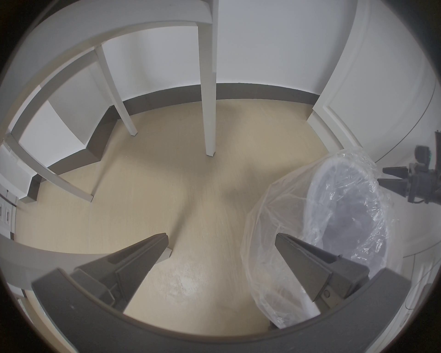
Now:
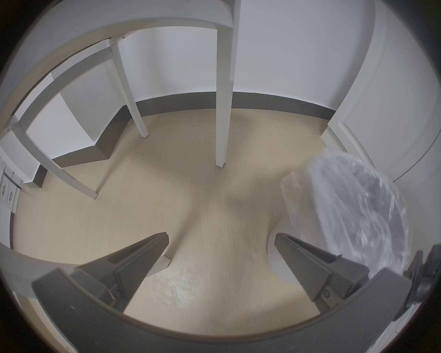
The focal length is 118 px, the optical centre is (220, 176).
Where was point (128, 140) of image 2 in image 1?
[118, 140]
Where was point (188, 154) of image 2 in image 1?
[179, 147]
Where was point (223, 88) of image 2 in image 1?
[207, 81]
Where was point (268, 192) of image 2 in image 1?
[259, 175]
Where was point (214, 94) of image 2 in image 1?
[199, 87]
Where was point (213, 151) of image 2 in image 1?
[202, 142]
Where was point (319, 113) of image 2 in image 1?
[304, 99]
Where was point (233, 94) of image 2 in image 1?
[217, 85]
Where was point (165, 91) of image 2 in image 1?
[150, 88]
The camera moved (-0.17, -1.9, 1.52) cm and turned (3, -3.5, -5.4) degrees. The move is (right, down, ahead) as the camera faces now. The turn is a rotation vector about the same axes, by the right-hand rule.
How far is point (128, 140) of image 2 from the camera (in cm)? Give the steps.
In image 1: (118, 140)
Lens distortion: too large to triangulate
Depth ≈ 45.3 cm
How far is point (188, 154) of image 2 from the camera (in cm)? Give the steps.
In image 1: (179, 147)
Lens distortion: small
Corrected for the turn = (179, 147) rotated by (-3, 3.5, 5.4) degrees = (190, 151)
Parallax in y = 151 - 154 = -3 px, too small to triangulate
Depth ≈ 42.1 cm
